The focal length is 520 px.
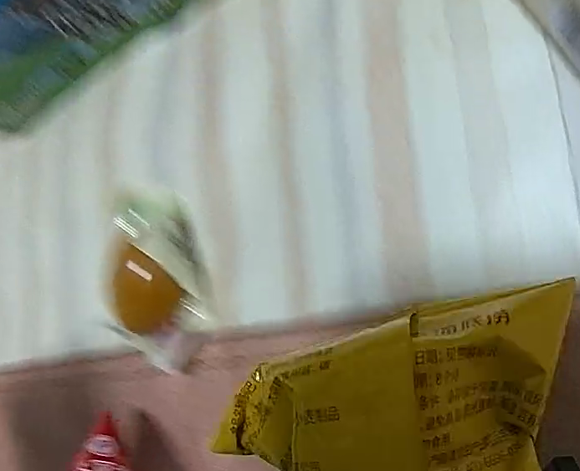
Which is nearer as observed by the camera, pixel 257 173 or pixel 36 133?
pixel 257 173

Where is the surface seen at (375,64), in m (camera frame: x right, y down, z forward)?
(0.031, -0.071, 0.204)

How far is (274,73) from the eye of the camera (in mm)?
234

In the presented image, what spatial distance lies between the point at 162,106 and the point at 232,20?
0.058 m

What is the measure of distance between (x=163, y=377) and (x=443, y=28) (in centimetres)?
20.0

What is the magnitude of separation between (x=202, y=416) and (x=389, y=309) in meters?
0.106

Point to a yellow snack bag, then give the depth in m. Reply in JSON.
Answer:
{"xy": [418, 460], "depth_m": 0.083}

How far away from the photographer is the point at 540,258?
6.07 inches

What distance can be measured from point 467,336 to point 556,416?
0.089m

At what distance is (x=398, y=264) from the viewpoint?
0.184m

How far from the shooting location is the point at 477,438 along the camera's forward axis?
0.084m

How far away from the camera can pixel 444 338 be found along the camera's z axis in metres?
0.091

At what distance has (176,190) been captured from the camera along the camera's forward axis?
0.844ft

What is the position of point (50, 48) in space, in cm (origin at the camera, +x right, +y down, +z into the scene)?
(-15.6, -12.1, 28.7)

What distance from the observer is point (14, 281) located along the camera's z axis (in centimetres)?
33.2

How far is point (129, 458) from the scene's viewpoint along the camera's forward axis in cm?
25.4

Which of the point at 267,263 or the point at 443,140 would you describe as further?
the point at 267,263

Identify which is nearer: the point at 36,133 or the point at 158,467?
the point at 158,467
